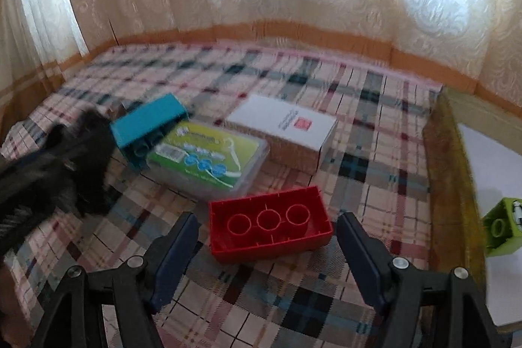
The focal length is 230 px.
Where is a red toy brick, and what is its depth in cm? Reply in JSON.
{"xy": [269, 225], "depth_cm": 12.4}
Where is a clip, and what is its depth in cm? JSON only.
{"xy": [88, 139], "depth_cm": 10.6}
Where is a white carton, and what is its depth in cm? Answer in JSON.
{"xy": [287, 127], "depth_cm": 16.1}
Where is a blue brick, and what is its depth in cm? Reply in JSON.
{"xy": [147, 124], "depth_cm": 16.5}
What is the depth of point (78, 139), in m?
0.101
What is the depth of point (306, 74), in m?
0.263
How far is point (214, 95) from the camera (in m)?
0.243
